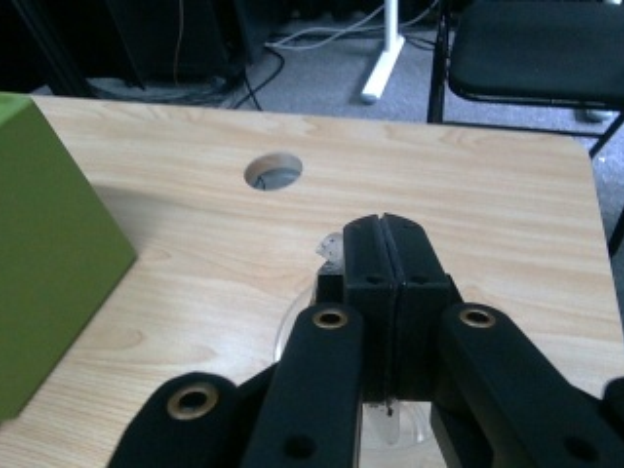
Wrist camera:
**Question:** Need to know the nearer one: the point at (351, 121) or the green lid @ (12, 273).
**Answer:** green lid @ (12, 273)

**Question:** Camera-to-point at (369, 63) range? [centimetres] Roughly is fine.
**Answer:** 166

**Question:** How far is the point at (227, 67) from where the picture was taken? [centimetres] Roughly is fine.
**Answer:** 155

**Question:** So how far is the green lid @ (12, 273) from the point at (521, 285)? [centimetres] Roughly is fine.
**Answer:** 28

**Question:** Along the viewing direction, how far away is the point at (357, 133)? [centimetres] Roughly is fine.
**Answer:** 38

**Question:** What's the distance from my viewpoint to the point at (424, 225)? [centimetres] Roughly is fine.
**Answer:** 30

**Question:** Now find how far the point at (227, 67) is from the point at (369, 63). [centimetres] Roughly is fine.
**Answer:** 55

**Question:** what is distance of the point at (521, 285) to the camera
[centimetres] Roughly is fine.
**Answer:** 25

